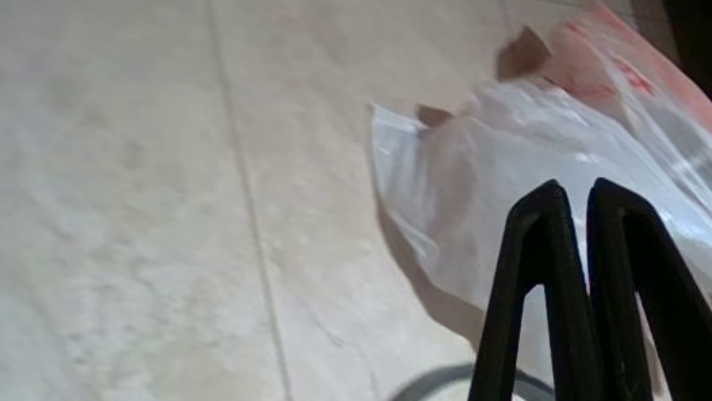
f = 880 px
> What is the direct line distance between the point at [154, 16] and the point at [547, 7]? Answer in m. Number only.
0.41
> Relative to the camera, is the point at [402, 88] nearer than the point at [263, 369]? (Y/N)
N.
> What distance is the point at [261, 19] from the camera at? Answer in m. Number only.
0.66
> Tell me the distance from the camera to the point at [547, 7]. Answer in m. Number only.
0.86
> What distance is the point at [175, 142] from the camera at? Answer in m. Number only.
0.59
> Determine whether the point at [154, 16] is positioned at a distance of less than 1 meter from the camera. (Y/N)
Y.
